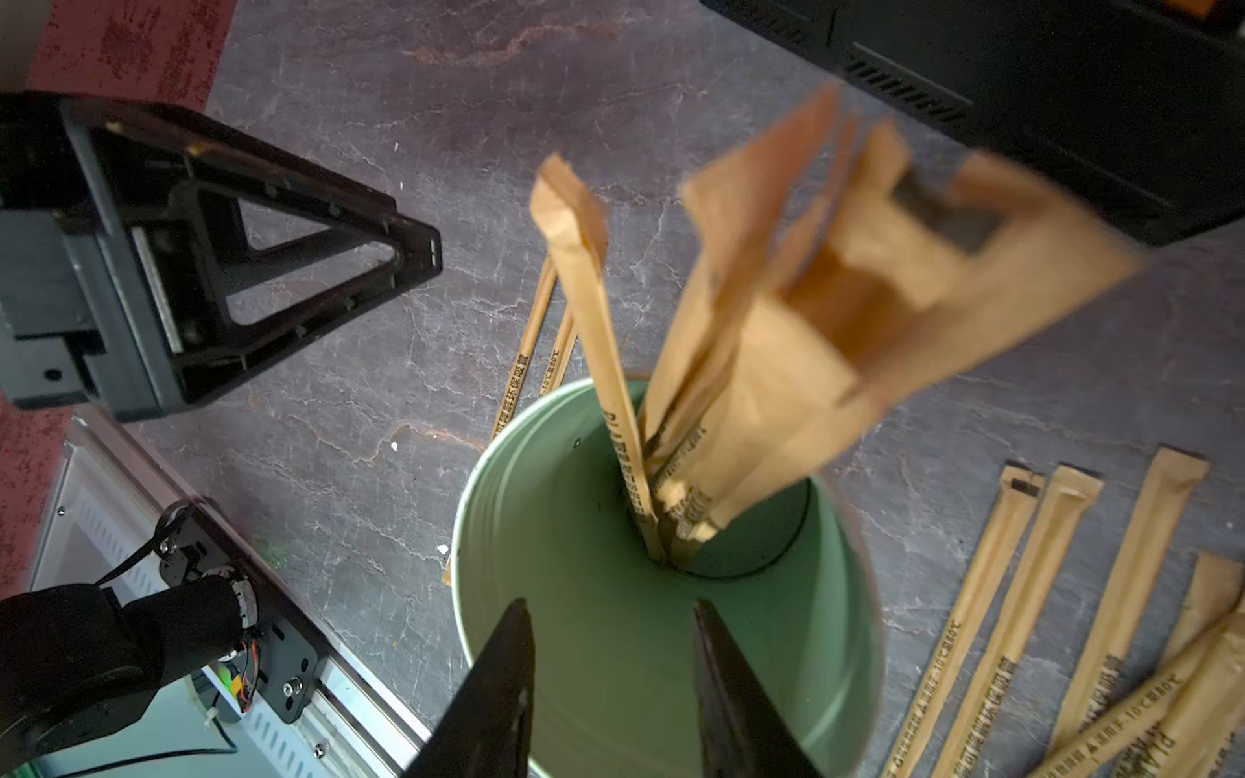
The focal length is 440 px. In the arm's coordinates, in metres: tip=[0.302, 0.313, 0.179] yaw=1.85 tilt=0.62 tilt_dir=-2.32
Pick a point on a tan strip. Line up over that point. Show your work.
Tan strip: pixel (1018, 482)
Spot straight below the gripper: (716, 493)
Gap right in the image ≈ 0.139 m
Gap up in the image ≈ 0.015 m
Image right, in the arm's axes = (cos(yaw), sin(yaw)) = (cos(1.85), sin(1.85)) = (-0.276, 0.961)
Image up, in the arm's axes = (-sin(yaw), cos(yaw)) = (-0.961, -0.276)
Move = gap right × image right + gap up × image up = 0.139 × (-0.276, 0.961) + 0.015 × (-0.961, -0.276) = (-0.053, 0.129) m
Target = tip + move = (0.302, 0.313) + (-0.053, 0.129) = (0.249, 0.442) m
Distance to move = √((-0.053)² + 0.129²) = 0.139 m
Lined up to begin with (within 0.02 m)? 0.139 ≥ 0.02, so no
